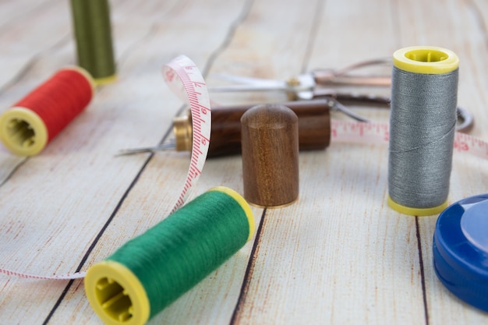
Question: Could you estimate how much farther the scissor handle at column 354, row 98 is from the camera than the green thread winding at column 185, row 247? In m, please. Just the number.
Answer: 0.120

Question: how far away is the measuring tape at column 199, row 113 from the camera in this shot
In m, please. Just the number.
Answer: 0.319

Question: How far from the camera would you say point column 486, row 185 is? In m, please. Just the number.
Answer: 0.338

Question: Estimate the camera's range to the metal scissor blade at column 248, row 84. In m, please. Just the number.
Answer: 0.421

